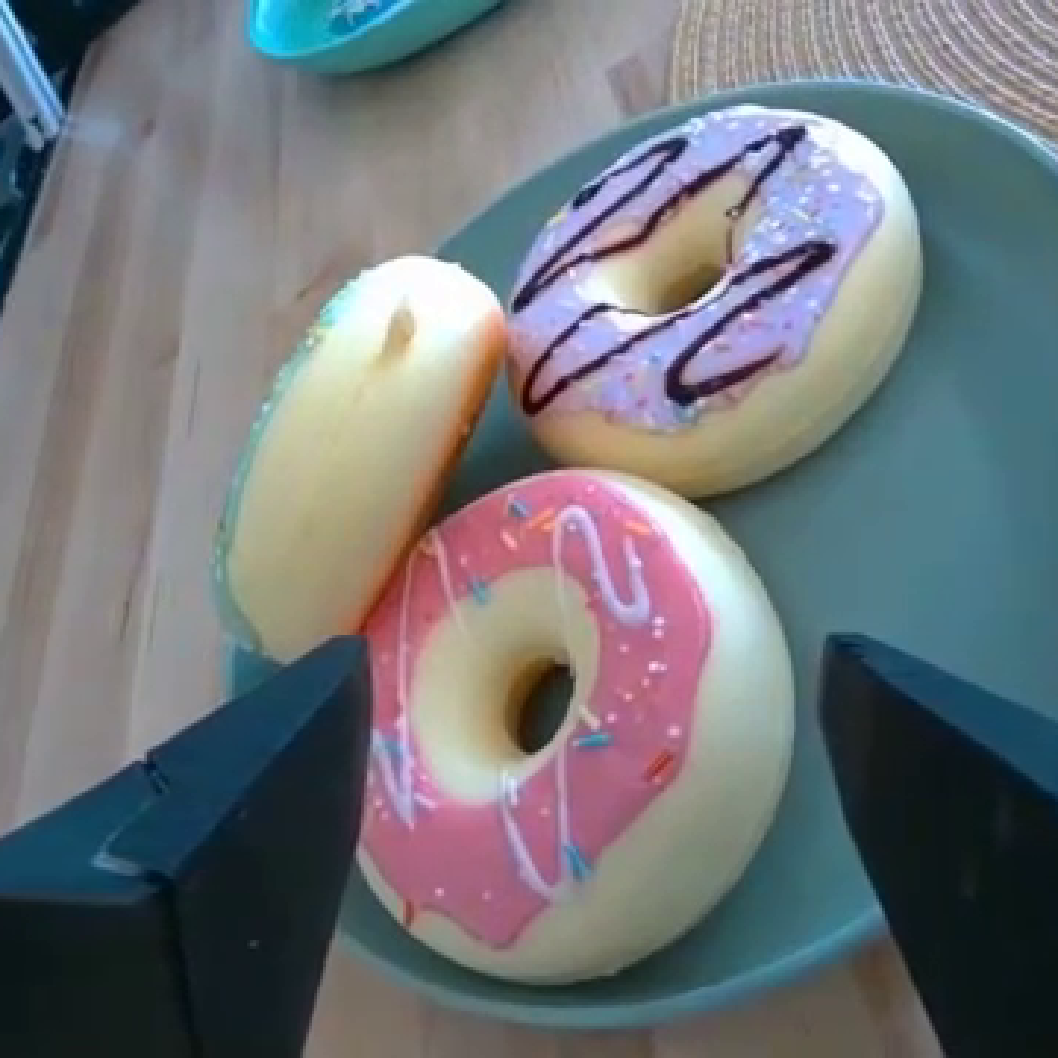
1. From the image, estimate how long the cream donut seen at 386,380 really is. Roughly is fine. Reply in plain English.
3 in, roughly.
2. is the cream donut seen at 386,380 thinner than 0.6 in across
(Y/N)
N.
3. What depth does the camera see the cream donut seen at 386,380 at? Roughly is fine. Reply in plain English.
Depth: 6 in.
